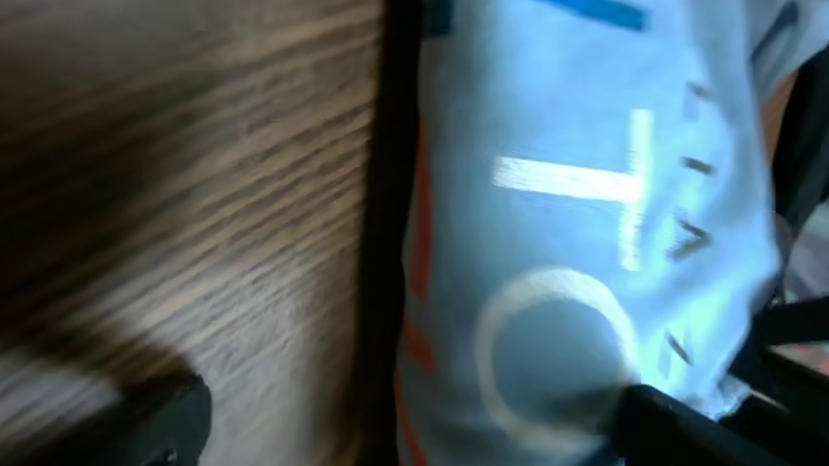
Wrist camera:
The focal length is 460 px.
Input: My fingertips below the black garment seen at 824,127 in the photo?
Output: yes
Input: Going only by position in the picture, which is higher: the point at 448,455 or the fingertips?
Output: the fingertips
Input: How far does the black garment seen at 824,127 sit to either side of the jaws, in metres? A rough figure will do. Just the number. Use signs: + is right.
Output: +0.30
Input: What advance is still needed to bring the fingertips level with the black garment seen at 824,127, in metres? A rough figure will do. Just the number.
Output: 0.27
